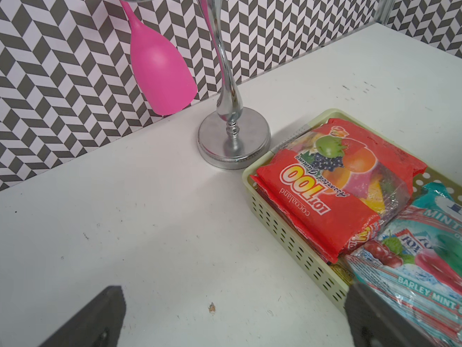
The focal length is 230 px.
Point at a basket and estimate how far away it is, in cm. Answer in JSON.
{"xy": [333, 277], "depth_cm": 25.8}
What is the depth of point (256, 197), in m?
0.329
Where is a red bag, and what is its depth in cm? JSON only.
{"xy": [337, 183], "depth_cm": 27.9}
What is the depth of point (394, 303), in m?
0.225
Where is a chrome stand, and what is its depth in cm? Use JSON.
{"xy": [235, 135], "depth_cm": 45.7}
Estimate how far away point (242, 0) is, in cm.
48.2
